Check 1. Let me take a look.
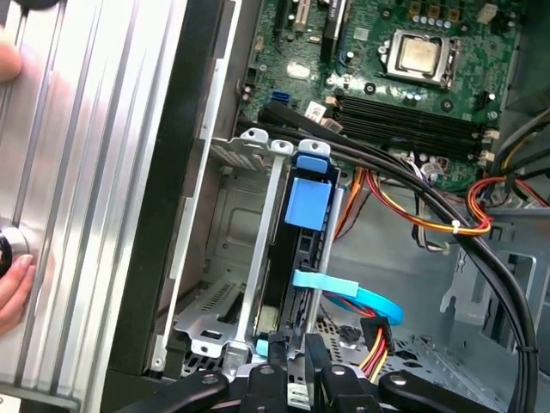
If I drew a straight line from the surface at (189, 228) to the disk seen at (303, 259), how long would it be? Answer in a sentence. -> They're about 6.6 cm apart.
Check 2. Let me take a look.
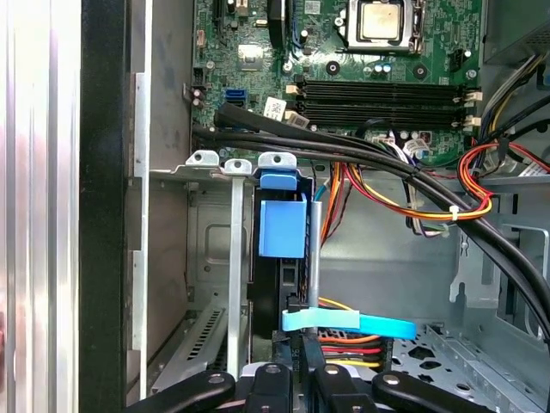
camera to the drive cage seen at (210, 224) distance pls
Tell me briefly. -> Roughly 31.3 cm.
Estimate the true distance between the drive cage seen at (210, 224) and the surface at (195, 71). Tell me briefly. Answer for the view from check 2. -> Looks like 13.3 cm.
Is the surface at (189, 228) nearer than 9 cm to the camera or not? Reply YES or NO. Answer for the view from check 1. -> NO.
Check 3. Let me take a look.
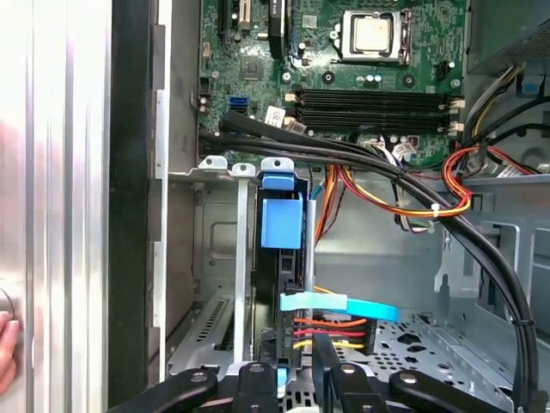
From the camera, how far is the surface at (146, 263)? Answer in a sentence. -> It's 16.8 cm away.
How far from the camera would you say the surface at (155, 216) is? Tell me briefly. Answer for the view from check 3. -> Maybe 17.1 cm.
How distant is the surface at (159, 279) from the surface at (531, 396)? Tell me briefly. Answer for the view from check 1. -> Estimated: 22.3 cm.
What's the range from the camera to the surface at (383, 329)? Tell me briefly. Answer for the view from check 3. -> Around 31.3 cm.
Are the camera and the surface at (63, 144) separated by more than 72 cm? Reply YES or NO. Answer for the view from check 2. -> NO.
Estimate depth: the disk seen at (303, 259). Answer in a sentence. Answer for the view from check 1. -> That's 19.3 cm.
